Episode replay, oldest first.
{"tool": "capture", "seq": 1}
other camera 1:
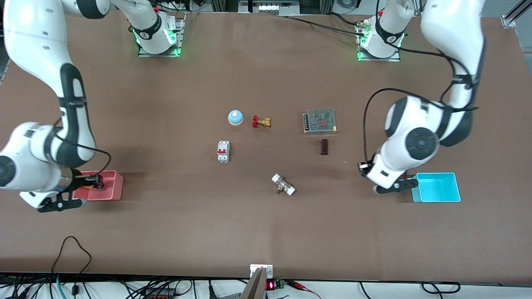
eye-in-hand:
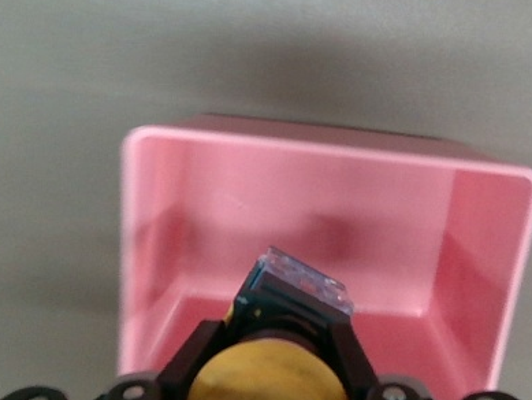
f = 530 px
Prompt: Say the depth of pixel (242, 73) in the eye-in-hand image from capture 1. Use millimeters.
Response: 235mm

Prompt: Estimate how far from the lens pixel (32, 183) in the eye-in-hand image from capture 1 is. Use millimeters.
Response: 257mm

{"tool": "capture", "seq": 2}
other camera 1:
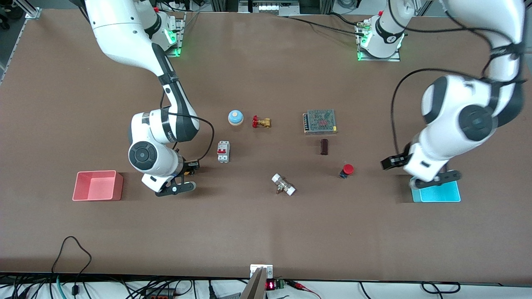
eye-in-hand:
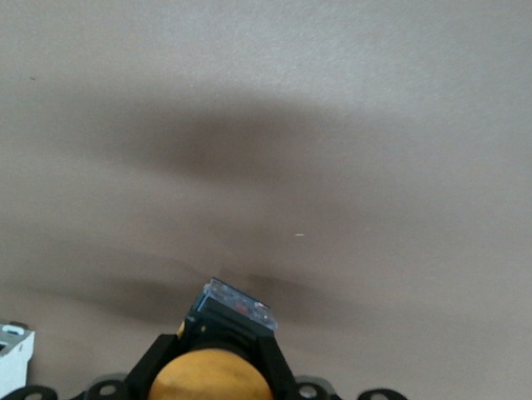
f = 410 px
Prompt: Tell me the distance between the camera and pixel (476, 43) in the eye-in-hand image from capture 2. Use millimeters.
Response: 181mm

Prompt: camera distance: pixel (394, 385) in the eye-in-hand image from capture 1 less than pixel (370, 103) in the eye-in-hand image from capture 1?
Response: yes

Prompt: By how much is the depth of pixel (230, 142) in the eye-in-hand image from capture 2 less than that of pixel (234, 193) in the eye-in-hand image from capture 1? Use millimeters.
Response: 62mm

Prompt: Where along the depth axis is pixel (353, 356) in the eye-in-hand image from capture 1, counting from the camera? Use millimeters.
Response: 140mm

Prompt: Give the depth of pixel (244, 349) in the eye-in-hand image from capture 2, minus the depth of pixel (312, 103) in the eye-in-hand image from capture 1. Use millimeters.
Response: -81mm

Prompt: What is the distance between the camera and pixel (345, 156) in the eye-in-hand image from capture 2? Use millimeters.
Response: 191mm

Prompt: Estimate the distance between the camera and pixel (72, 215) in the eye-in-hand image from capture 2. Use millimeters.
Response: 196mm

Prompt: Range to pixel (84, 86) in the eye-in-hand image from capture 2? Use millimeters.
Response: 182mm

